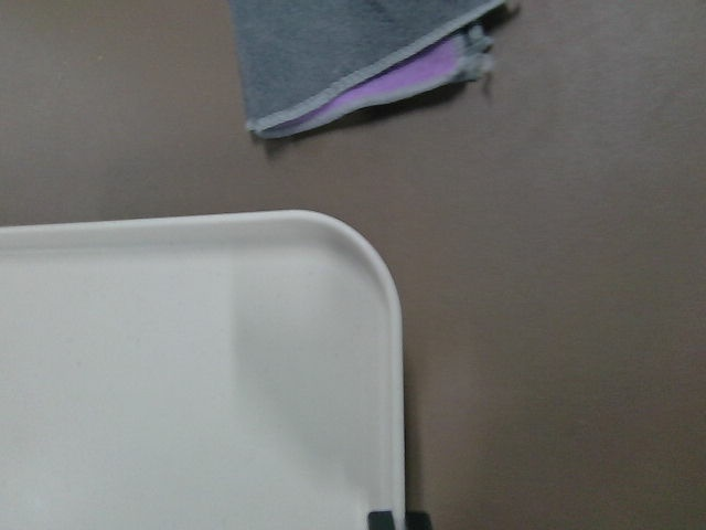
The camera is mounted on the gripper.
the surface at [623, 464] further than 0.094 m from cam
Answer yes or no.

yes

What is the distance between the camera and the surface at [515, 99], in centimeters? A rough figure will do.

22

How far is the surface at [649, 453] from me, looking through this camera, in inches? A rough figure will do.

8

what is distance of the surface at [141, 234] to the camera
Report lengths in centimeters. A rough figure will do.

20

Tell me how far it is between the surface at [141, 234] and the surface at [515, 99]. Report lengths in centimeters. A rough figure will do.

17

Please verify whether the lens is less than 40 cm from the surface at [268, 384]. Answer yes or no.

yes

